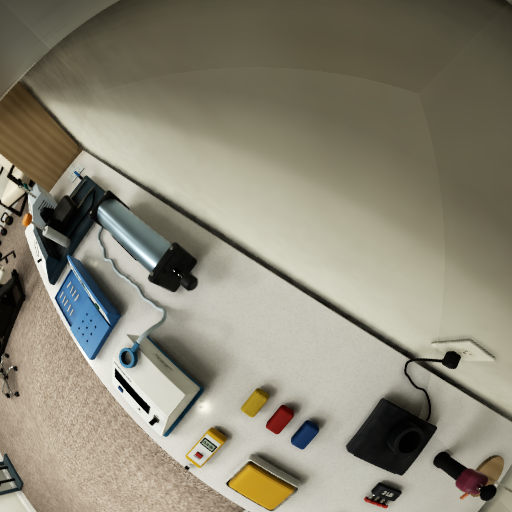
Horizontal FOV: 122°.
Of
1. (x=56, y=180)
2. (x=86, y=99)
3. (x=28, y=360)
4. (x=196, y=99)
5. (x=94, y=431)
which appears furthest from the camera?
(x=28, y=360)

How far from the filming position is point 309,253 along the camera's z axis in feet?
1.307

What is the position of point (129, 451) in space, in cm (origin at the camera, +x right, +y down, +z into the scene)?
(-97.3, 150.4, 123.0)

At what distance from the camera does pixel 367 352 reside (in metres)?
0.524

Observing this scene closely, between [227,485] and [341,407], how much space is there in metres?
0.365

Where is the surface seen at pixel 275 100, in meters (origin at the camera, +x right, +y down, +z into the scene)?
(0.015, -0.118, 0.155)

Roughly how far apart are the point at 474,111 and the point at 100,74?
44.8cm

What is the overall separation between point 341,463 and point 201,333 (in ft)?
1.718

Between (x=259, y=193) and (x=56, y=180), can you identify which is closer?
(x=259, y=193)

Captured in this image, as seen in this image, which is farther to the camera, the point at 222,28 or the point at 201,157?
the point at 201,157

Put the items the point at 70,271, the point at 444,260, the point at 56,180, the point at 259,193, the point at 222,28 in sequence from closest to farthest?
1. the point at 222,28
2. the point at 444,260
3. the point at 259,193
4. the point at 70,271
5. the point at 56,180

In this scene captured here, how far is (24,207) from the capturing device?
258.4 cm

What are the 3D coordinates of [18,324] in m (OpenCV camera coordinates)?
(-2.901, 0.837, 1.818)

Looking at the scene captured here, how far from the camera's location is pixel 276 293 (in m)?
0.618

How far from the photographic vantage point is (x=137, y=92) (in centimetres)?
24.8

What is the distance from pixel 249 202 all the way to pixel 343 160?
0.216m

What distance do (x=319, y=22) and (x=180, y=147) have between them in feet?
0.997

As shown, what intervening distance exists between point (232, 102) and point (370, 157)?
0.127 metres

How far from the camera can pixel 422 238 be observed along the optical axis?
17.8 centimetres

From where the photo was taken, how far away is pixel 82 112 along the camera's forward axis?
1.578 feet

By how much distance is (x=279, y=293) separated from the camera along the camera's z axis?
2.023 feet

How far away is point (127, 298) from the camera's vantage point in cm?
68.6

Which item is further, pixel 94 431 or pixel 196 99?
pixel 94 431
